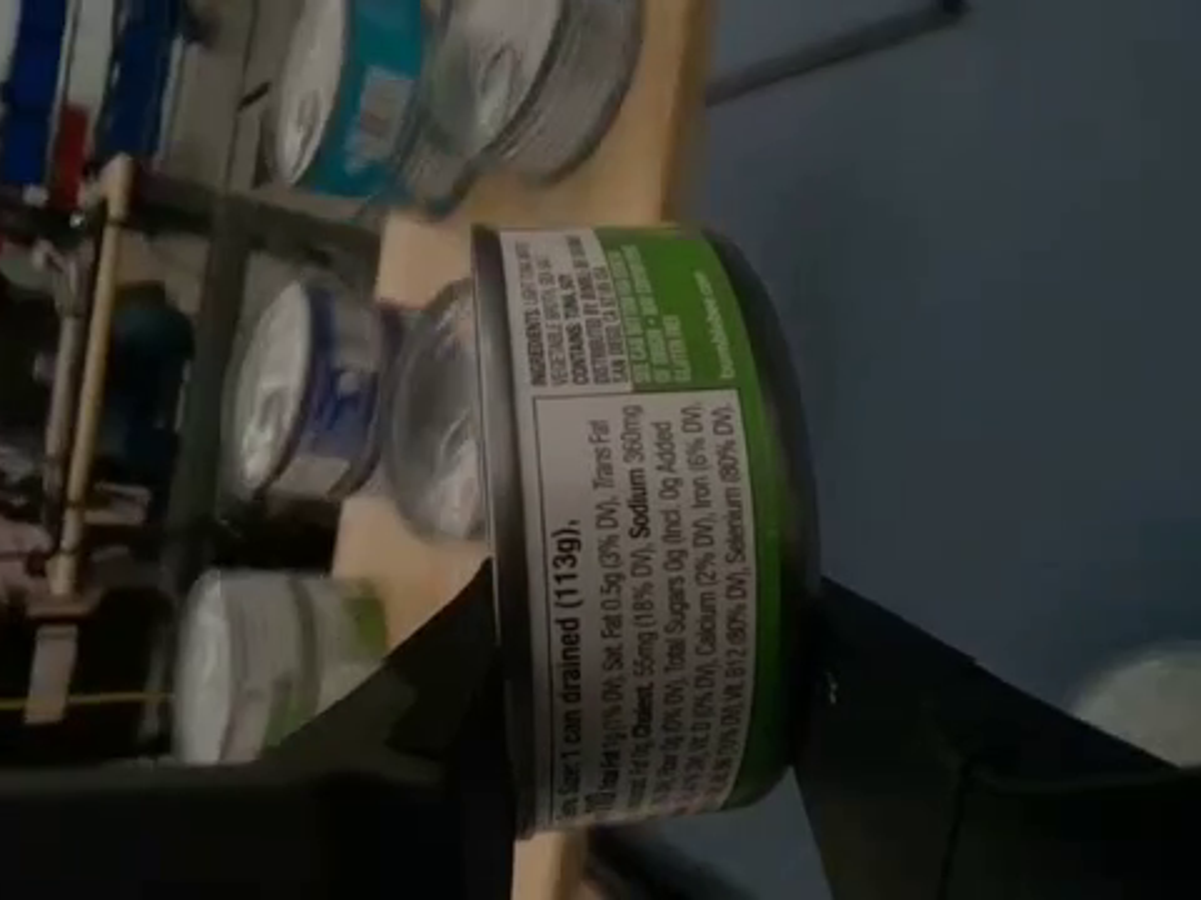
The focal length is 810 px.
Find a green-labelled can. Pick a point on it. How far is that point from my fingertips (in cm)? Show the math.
Where the fingertips would meet: at (661, 598), depth ≈ 11.0 cm
Green-labelled can: at (649, 486), depth ≈ 8.4 cm
Forward = object depth - fingertip depth = 8.4 - 11.0 = -2.6 cm
Right of the fingertips ≈ -0.4 cm
Down from the fingertips ≈ -1.6 cm
Total distance = √(forward² + right² + down²) = √((-2.6)² + (-0.4)² + (-1.6)²) = 3.1 cm
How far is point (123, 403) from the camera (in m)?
2.50
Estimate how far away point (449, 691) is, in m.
0.07
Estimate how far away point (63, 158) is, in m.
2.54
